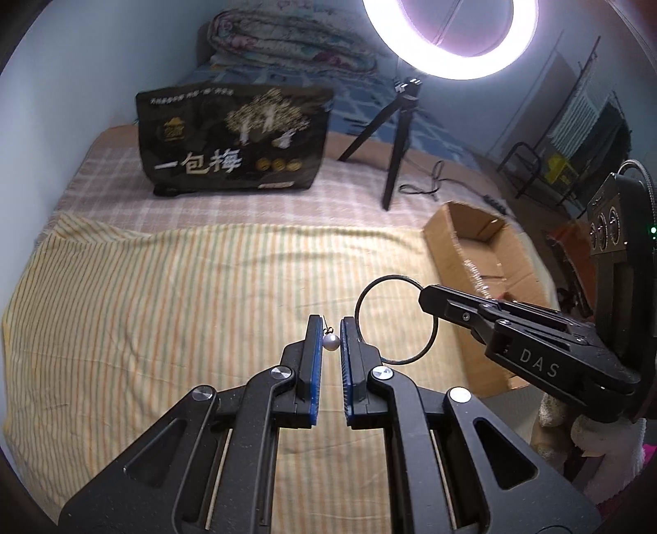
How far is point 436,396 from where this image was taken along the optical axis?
0.070 m

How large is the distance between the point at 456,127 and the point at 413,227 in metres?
1.824

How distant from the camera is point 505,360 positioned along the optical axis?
87 mm

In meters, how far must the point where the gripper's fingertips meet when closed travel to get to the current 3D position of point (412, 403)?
0.072

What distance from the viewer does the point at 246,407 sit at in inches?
2.36

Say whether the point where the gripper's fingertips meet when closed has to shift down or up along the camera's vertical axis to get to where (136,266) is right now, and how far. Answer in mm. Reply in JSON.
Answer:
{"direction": "up", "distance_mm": 27}

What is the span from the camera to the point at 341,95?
72.3 cm

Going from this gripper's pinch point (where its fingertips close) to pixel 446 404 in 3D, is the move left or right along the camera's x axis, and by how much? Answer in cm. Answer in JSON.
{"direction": "right", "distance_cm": 3.7}

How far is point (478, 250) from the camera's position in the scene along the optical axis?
0.379 meters

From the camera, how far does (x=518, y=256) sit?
0.338 metres

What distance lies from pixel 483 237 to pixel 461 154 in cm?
46.1

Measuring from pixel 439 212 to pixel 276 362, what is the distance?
279 mm

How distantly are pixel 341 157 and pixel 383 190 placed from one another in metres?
0.098

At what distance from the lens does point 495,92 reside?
1.303m

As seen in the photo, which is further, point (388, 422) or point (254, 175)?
point (254, 175)

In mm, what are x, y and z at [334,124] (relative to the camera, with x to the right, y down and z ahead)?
(13, -325, 551)

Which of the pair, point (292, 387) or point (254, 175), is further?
point (254, 175)

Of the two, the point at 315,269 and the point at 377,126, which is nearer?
the point at 315,269

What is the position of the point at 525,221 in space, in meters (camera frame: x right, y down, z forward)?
(1.351, -0.260, 1.344)

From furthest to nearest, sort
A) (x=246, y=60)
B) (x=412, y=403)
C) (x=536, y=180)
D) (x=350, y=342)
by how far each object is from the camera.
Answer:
1. (x=536, y=180)
2. (x=246, y=60)
3. (x=350, y=342)
4. (x=412, y=403)

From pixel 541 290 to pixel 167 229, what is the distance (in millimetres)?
531

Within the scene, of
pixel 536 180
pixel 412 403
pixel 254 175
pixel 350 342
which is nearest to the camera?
pixel 412 403

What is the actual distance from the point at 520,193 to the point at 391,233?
1.833m

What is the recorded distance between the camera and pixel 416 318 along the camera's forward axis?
27.9cm

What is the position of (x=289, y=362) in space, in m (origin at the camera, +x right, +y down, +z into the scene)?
(-0.014, 0.038, 0.087)

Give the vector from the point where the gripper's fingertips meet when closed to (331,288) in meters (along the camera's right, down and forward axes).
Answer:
(0.003, -0.003, 0.142)

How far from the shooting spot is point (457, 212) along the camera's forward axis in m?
0.342
